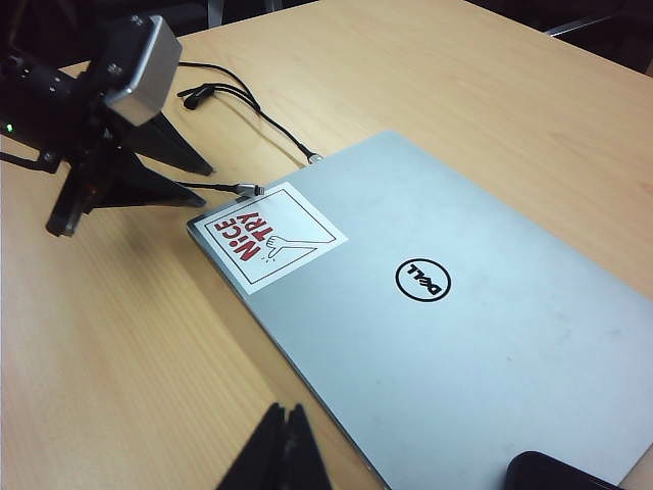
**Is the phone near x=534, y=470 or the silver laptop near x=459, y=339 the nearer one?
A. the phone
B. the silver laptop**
A. the phone

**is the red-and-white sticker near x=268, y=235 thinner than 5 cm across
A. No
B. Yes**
A. No

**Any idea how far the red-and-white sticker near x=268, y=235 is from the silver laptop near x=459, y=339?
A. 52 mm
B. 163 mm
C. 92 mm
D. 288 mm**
B. 163 mm

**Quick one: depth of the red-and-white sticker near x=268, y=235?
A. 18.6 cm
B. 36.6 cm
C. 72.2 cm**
B. 36.6 cm

